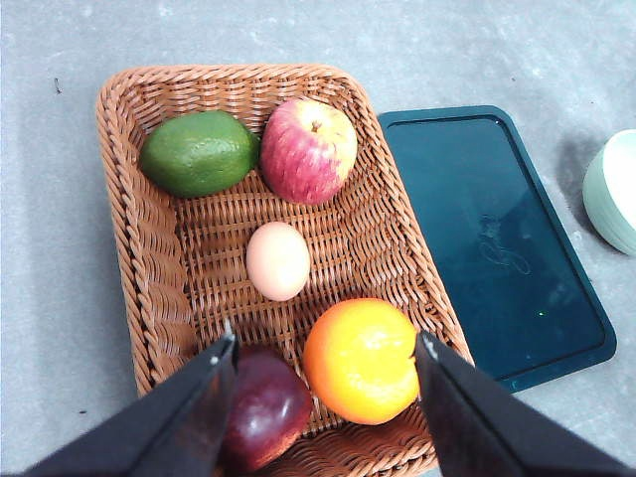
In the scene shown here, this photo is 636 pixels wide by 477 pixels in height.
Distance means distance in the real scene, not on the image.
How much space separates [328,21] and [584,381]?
0.427 metres

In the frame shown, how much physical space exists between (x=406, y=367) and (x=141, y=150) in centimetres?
22.7

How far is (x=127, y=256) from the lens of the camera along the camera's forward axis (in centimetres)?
26.4

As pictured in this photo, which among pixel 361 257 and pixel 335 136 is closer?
pixel 335 136

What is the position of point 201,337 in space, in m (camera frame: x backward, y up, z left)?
(-0.308, -0.068, 0.088)

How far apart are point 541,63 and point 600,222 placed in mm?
228

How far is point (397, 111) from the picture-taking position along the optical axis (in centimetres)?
45.1

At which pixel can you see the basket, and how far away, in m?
(150, 269), 0.271 m

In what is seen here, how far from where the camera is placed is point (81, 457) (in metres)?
0.072

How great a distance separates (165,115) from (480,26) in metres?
0.409

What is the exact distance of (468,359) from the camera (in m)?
0.297

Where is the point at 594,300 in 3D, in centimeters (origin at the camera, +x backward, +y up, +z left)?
(-42.0, -5.8, -24.4)

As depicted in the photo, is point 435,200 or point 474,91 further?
point 474,91

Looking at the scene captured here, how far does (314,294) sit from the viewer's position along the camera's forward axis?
34.3cm

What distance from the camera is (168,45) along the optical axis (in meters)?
0.411

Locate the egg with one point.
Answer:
[279,260]

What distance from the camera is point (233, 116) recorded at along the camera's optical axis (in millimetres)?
328

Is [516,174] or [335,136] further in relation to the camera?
[516,174]

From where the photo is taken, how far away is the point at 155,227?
0.299 meters
